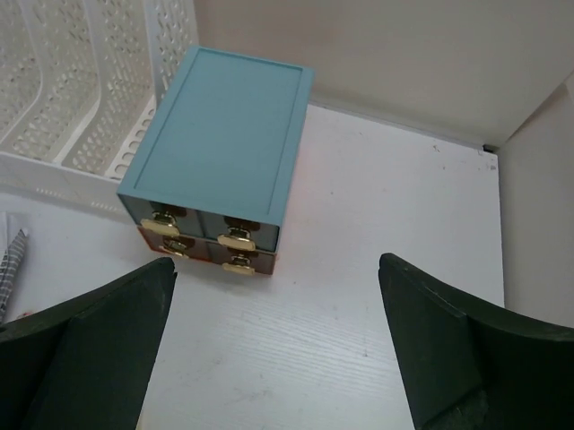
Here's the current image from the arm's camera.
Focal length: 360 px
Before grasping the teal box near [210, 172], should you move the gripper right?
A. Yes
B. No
B. No
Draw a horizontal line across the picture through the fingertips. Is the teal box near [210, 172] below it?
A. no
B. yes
A. no
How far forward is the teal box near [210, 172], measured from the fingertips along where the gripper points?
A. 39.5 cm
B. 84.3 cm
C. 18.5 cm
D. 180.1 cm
C. 18.5 cm
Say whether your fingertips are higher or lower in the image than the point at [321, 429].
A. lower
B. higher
B. higher
